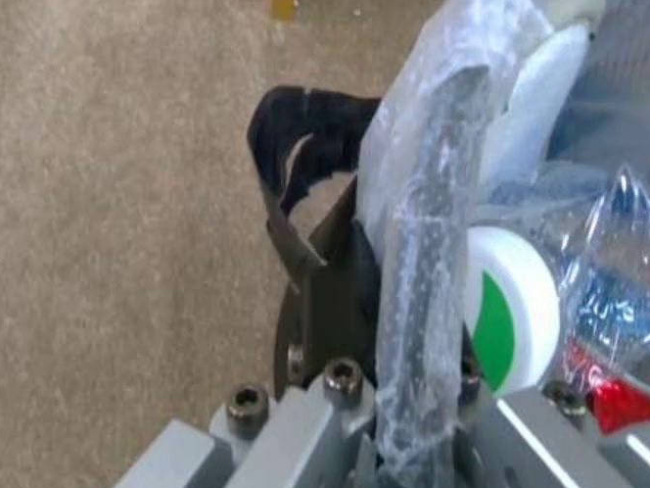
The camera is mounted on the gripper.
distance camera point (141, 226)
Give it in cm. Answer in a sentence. Measured from the camera, point (141, 226) is 43.1 centimeters away.
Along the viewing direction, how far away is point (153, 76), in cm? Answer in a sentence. The camera is separated from point (153, 76) by 48.3 centimeters.
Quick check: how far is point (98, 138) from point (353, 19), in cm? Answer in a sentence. The actual distance between point (98, 138) and point (353, 19) is close to 28.9 centimeters.
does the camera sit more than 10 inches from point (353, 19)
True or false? True
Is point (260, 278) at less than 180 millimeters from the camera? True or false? False
